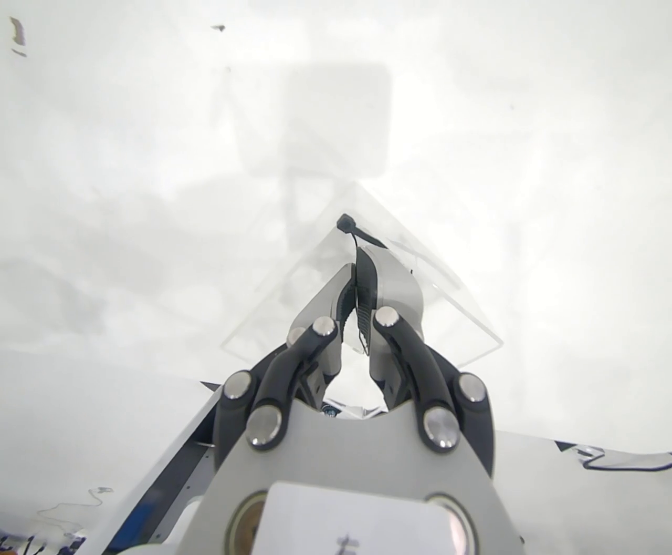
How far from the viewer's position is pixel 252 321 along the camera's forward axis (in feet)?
0.528

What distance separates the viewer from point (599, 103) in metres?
0.093

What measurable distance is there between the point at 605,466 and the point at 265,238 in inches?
108.57

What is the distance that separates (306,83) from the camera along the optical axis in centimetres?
9.2

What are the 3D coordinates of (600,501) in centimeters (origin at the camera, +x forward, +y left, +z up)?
(194.3, -206.3, -204.5)

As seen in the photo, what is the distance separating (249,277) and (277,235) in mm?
36

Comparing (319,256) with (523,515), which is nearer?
(319,256)

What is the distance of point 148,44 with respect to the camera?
8.8 cm

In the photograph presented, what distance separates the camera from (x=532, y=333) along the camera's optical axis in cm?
15.9

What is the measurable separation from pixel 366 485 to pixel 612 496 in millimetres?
3378

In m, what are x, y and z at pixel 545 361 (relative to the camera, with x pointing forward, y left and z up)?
(0.173, -0.140, -0.075)

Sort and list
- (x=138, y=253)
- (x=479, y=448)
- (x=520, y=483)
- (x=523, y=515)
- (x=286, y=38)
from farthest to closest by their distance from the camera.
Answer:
(x=523, y=515)
(x=520, y=483)
(x=138, y=253)
(x=286, y=38)
(x=479, y=448)

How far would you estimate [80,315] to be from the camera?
0.161m

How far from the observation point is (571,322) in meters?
0.153

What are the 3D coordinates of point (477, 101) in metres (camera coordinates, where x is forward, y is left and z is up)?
(0.094, -0.049, 0.063)

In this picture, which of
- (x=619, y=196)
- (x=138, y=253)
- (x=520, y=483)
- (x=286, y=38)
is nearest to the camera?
(x=286, y=38)

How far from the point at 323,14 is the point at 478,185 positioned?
0.091 metres

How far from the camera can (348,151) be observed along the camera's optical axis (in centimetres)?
10.5

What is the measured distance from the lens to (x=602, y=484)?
1.761 meters

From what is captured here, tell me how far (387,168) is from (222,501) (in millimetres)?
118

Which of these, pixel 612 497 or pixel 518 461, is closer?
pixel 518 461

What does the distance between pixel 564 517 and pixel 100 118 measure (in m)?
3.842
